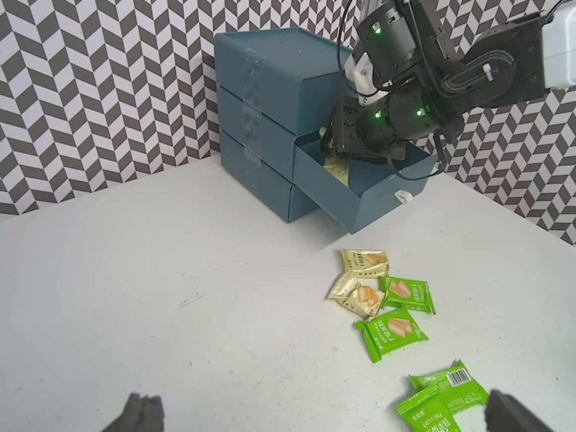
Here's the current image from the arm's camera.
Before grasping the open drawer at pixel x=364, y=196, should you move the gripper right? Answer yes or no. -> yes
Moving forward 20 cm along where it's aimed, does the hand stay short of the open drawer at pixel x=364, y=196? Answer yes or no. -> yes
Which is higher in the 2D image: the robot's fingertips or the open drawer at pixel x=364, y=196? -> the open drawer at pixel x=364, y=196
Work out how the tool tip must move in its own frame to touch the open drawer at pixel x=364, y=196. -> 8.4 cm to the right, 10.3 cm down and 34.1 cm forward
